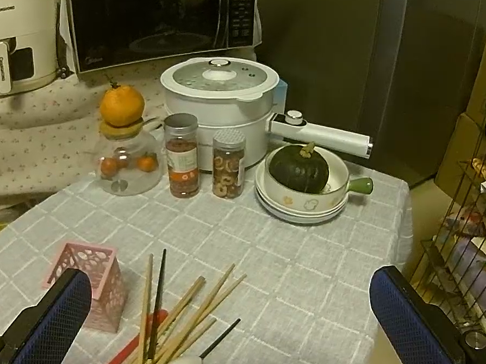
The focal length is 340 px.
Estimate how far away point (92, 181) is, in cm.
65.1
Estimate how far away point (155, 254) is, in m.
0.51
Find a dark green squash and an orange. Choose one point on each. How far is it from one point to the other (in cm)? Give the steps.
Dark green squash: at (300, 168), depth ~ 53.6 cm
Orange: at (122, 105), depth ~ 55.2 cm
Difference in the image plane ~ 32.1 cm
Depth difference = 55.2 - 53.6 = 1.6 cm
Straight-line distance = sqrt(difference in the image plane**2 + depth difference**2) = sqrt(32.1**2 + 1.6**2) = 32.1 cm
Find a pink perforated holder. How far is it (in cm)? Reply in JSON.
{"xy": [98, 262], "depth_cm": 40.1}
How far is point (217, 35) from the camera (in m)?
0.78
